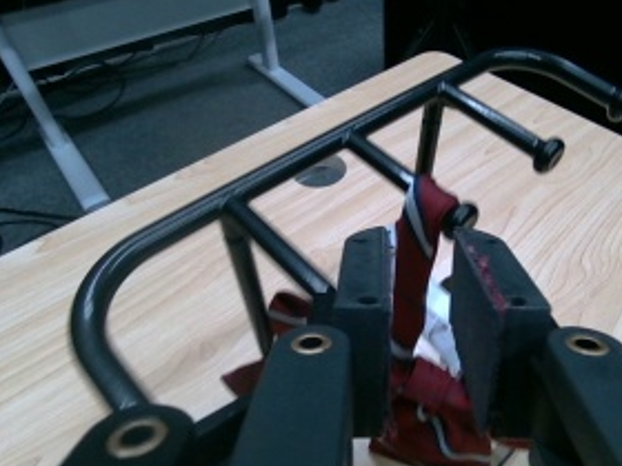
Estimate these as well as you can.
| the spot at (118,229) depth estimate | 41 cm |
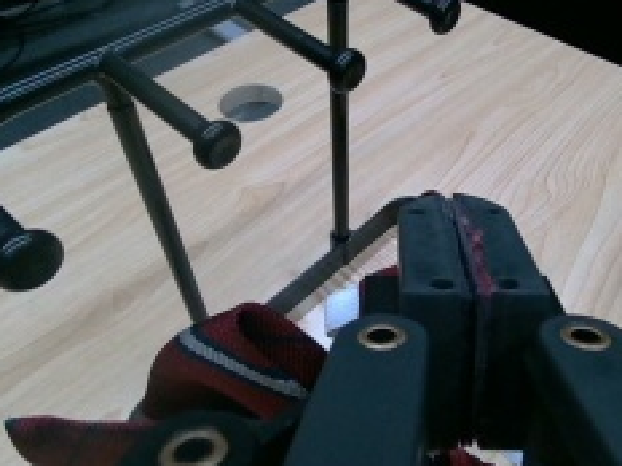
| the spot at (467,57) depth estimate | 48 cm |
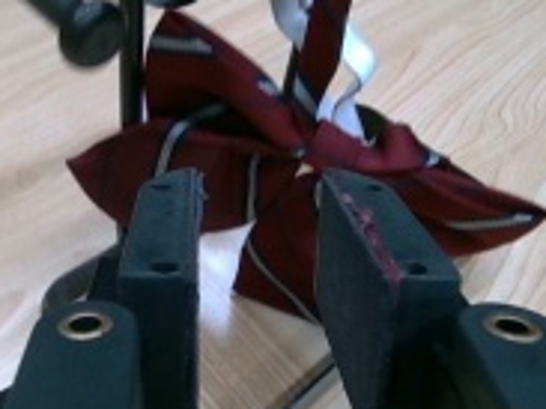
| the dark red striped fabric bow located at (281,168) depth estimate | 22 cm |
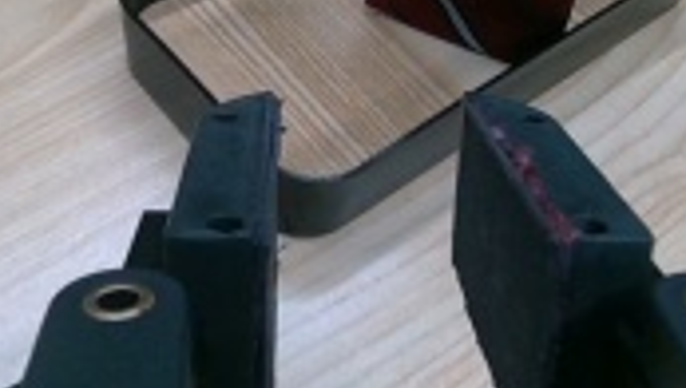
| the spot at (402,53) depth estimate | 28 cm |
